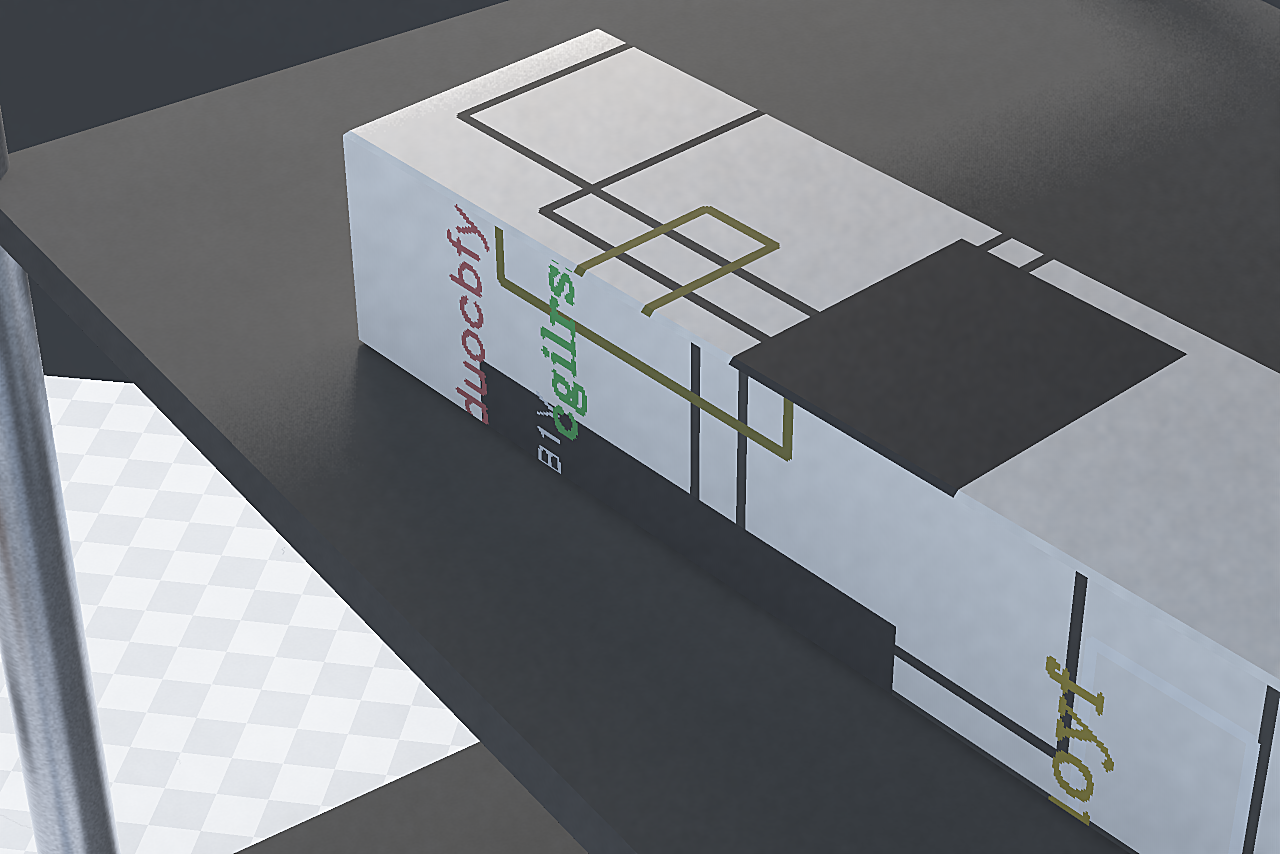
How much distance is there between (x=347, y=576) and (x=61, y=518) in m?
0.146

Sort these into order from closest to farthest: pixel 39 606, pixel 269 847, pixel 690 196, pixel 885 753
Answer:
pixel 885 753 → pixel 690 196 → pixel 39 606 → pixel 269 847

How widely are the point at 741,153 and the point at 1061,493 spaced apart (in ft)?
0.296

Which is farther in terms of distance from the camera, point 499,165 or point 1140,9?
point 1140,9

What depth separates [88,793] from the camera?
538 millimetres

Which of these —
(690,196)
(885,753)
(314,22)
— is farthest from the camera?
(314,22)

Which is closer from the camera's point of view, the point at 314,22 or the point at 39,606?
the point at 39,606

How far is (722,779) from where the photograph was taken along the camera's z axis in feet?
1.102

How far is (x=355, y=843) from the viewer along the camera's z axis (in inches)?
23.02

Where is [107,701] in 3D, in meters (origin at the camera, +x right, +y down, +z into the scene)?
(-0.126, 0.065, 0.637)

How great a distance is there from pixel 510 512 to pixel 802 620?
0.049 meters

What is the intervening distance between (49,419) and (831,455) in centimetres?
20.5

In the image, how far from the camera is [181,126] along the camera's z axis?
1.558 feet

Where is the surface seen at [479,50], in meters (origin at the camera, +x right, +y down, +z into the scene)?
(-0.030, -0.069, 0.498)

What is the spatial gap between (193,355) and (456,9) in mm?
471

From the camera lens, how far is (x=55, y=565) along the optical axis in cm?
50.6

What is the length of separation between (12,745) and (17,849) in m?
0.035

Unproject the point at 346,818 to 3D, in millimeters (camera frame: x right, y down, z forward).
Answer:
(-64, 86, 591)

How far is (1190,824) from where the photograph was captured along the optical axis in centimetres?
31.3

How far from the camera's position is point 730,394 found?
348 millimetres

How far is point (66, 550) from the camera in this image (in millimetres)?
508

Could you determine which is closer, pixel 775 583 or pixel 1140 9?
pixel 775 583

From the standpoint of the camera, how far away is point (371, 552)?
1.228 ft
